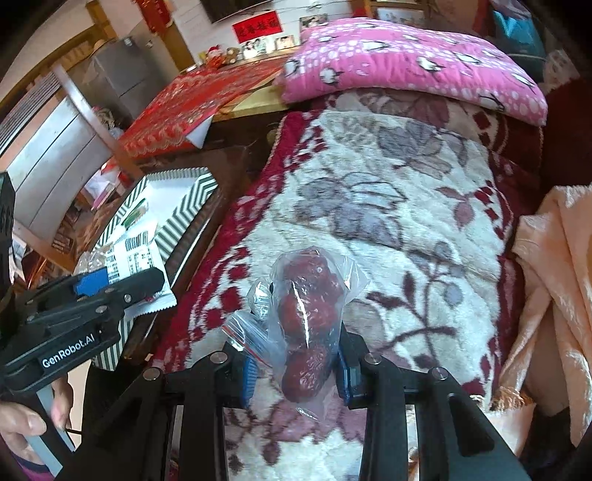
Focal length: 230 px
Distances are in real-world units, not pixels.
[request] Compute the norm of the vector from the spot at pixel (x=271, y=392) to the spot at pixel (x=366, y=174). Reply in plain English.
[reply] Straight-line distance, the spot at pixel (x=271, y=392) to the spot at pixel (x=366, y=174): 0.279 metres.
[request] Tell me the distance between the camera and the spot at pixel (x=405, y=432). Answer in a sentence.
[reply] The range from the camera to the spot at pixel (x=405, y=432) is 0.041 metres.
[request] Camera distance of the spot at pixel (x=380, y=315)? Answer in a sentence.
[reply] Relative to the camera, the spot at pixel (x=380, y=315) sits at a depth of 0.188 metres.
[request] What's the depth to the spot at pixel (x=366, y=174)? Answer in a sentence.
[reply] The z-distance from the camera to the spot at pixel (x=366, y=174) is 0.280 metres.
